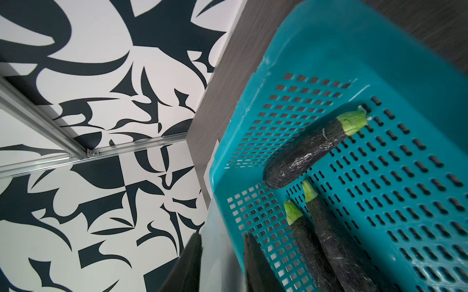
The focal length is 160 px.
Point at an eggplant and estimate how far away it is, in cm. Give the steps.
Position in the image: (306, 148)
Endpoints: (264, 181), (355, 110)
Size in pixels = √((355 − 264)² + (181 − 110)²) = 115 px
Real size ≈ 13.7 cm
Distance = focal length × real size / size in pixels = 160 × 13.7 / 115 = 19.1 cm
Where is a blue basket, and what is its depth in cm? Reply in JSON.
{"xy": [410, 231], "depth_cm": 14.7}
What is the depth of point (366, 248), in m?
0.181
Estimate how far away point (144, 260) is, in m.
0.628
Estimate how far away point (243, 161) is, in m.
0.251
